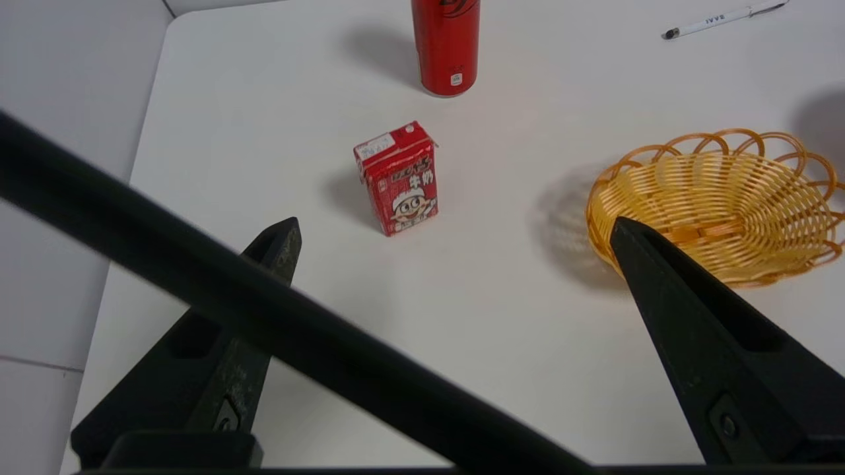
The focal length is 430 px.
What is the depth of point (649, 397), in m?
0.285
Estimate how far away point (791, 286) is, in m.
0.311
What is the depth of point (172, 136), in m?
0.411
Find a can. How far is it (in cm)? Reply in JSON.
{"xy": [447, 18], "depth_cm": 33.5}
